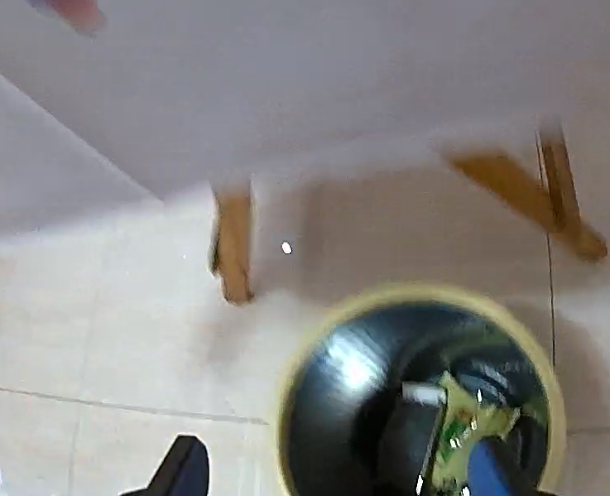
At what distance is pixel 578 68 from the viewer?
11.3 centimetres

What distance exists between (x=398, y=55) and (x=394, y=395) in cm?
51.2

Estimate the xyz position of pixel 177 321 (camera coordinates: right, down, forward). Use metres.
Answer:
(-0.205, 0.114, 0.787)

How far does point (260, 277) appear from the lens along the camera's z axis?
0.76m

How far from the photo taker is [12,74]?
0.408 ft

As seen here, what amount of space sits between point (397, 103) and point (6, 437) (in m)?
1.08

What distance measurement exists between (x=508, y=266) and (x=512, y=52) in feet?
1.78

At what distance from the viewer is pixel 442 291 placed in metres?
0.38

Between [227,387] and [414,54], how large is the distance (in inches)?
25.66

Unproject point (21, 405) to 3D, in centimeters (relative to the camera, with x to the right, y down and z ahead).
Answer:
(-59.2, 30.3, 89.0)

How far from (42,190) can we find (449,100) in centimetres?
15.5

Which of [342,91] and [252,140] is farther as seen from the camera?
[252,140]

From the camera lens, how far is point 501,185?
16.96 inches

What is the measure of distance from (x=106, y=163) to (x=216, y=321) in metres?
0.61

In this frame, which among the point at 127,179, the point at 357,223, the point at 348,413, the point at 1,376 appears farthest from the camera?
the point at 1,376

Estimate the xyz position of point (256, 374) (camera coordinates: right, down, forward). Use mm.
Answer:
(-70, 177, 693)

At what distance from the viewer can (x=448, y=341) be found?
49.1cm

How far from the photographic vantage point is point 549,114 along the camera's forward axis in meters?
0.13

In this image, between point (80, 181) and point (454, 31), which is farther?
point (80, 181)

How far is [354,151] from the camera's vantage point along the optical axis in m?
0.16

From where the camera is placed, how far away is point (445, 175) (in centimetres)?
69.9

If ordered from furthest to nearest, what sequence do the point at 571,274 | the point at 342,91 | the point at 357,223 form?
the point at 357,223, the point at 571,274, the point at 342,91

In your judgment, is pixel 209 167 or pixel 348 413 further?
pixel 348 413
